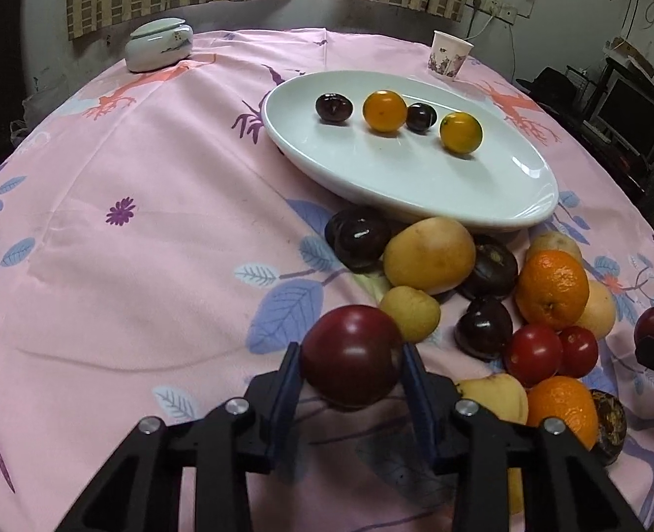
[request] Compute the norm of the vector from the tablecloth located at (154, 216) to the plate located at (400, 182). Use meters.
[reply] About 0.170m.
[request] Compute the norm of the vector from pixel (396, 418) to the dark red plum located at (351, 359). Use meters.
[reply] About 0.040m.
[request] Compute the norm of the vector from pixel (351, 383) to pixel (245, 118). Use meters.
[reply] About 0.238m.
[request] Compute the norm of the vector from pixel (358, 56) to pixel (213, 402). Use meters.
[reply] About 0.551m.
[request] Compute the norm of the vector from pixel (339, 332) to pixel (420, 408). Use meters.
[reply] About 0.039m.
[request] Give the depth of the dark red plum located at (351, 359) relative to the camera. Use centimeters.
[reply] About 10.0cm.
